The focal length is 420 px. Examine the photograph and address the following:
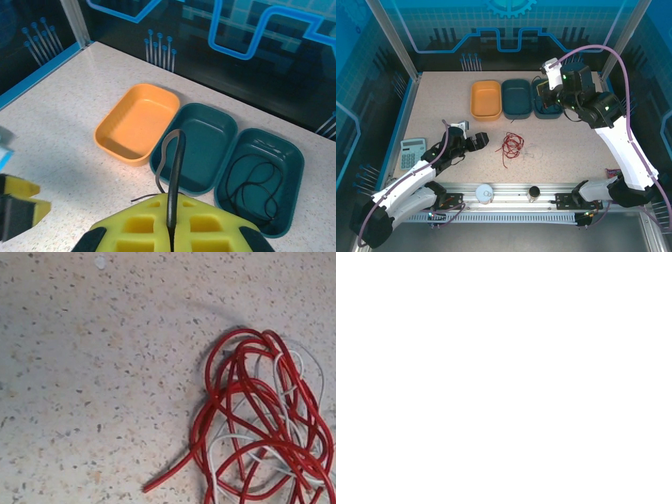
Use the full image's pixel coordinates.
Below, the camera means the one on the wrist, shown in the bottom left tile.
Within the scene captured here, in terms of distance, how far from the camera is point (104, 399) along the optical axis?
0.741 ft

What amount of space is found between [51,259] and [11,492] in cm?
11.9

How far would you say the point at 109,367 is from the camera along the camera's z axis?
230 millimetres

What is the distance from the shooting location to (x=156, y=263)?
10.27 inches

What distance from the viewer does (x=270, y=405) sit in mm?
279

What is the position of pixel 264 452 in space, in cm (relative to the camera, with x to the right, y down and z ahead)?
(6.5, 4.9, 28.0)

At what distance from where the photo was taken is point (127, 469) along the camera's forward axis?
227 millimetres

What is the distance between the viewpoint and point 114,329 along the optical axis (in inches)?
9.29

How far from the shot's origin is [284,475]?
0.958 ft

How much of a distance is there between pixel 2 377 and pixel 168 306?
110 millimetres

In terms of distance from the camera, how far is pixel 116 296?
0.789 feet

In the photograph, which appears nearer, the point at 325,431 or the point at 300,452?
the point at 300,452

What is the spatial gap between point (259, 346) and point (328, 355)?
0.083 m

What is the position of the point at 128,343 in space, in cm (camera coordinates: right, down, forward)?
(-2.3, -2.0, 24.0)

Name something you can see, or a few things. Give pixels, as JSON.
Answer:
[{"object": "red cable", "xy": [262, 413]}]

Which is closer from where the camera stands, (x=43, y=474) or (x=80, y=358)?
(x=43, y=474)

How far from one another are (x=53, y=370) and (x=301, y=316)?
0.699 ft
